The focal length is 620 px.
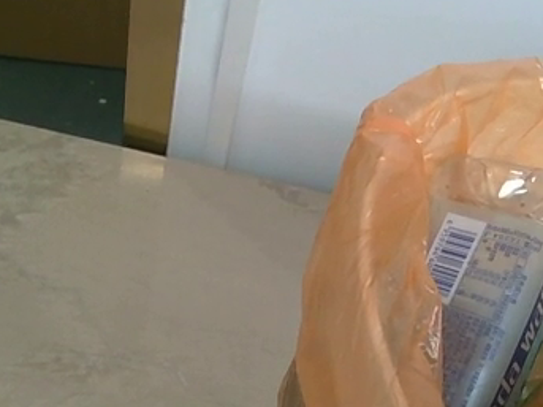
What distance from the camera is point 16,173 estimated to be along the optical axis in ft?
1.893

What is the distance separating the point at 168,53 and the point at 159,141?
4.01 inches

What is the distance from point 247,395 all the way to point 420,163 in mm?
328

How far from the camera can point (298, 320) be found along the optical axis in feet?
1.681

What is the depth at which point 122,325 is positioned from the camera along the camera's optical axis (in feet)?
1.551

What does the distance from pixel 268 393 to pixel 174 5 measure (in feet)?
1.136

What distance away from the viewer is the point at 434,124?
203 millimetres

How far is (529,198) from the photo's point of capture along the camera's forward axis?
0.694 ft

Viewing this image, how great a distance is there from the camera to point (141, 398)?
42.9cm

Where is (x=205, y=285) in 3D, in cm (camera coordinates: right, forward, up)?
(-5.5, 52.1, -7.0)

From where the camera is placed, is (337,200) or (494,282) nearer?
(337,200)

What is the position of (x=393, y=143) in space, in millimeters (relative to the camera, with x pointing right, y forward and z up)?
(32, 161, 16)

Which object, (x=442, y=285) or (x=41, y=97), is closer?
(x=442, y=285)

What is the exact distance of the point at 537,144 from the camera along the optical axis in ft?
0.820

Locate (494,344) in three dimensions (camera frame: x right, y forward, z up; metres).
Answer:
(0.071, 0.188, -0.045)

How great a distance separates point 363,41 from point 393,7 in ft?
0.135

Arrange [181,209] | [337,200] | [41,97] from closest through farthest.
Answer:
1. [337,200]
2. [181,209]
3. [41,97]

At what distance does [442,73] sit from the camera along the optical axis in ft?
0.671

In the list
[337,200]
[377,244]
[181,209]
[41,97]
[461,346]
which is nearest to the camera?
[377,244]

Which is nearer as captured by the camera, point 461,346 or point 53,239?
point 461,346

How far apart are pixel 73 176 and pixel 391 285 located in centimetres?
50.2

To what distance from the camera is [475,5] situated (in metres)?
0.541

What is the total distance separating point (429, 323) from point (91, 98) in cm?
204.3
